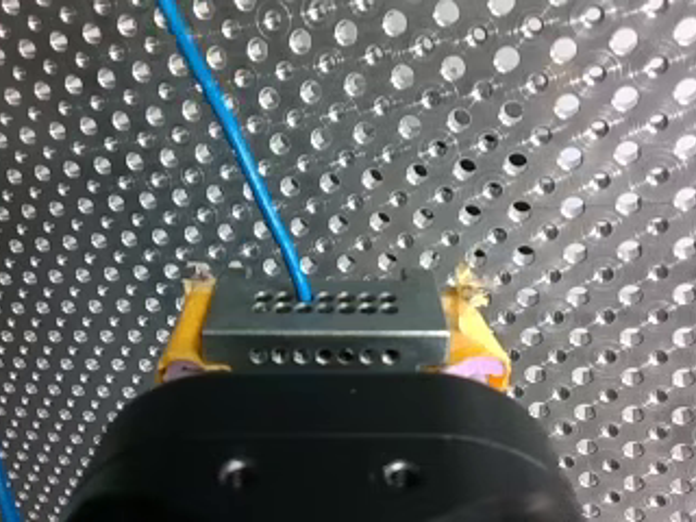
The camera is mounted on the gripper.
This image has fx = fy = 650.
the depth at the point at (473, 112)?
approx. 260 millimetres

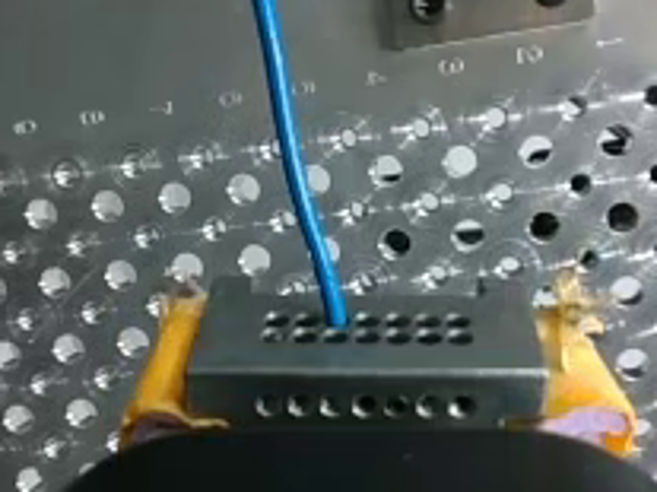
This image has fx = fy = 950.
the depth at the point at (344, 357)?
approx. 110 millimetres

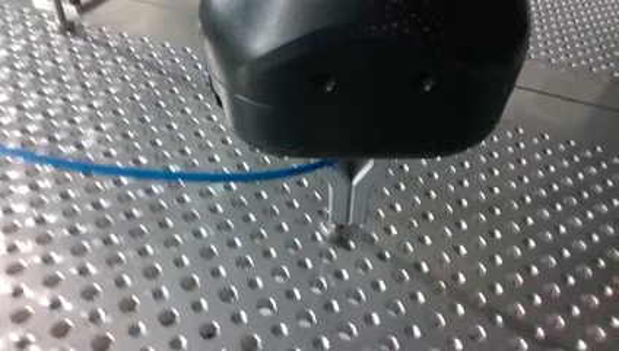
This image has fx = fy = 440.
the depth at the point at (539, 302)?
approx. 231 millimetres

